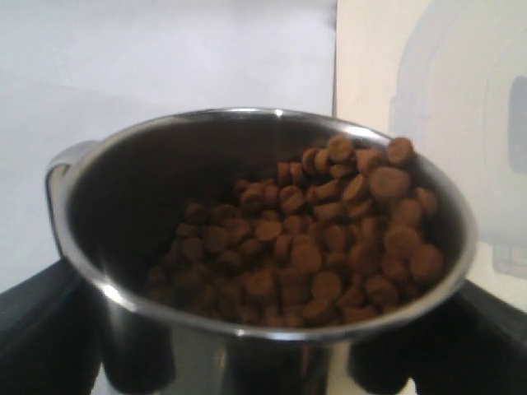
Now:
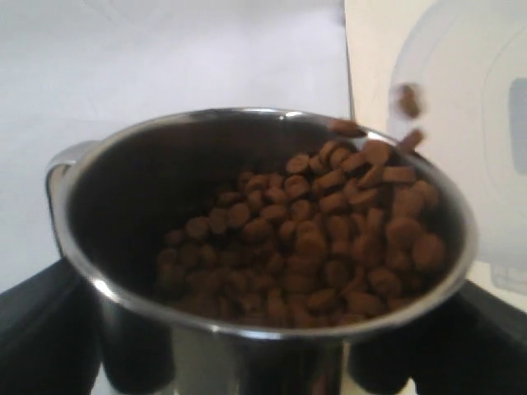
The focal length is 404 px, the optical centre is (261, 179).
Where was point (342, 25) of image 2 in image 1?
[333, 28]
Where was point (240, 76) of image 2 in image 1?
[228, 62]
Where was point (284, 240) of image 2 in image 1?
moved
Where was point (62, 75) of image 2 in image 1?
[39, 32]
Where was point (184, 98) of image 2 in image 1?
[167, 75]
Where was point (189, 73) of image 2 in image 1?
[175, 51]
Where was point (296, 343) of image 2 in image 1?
on the gripper
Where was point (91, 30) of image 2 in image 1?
out of view
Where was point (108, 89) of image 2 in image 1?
[87, 54]
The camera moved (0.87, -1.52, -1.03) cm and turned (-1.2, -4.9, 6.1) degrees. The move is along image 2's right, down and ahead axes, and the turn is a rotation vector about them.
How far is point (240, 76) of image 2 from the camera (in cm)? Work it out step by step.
In image 1: (228, 62)
Lens distortion: small
Without the rotation = (228, 62) rotated by (1.2, 4.9, -6.1) degrees = (250, 56)
Disparity in y = 56 − 76 = -20 px
Pixels from centre = 56 − 179 = -123 px
Depth = (focal length × move down − pixels from centre × move ahead) / disparity = (404 × (-1.52) − (-123) × (-1.03)) / (-20) = (-614.08 − 126.69) / (-20) = -740.77 / (-20) = 37.0 cm
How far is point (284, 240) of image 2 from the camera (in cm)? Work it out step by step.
In image 1: it moved, so can't triangulate
Depth by eye ≈ 11.6 cm
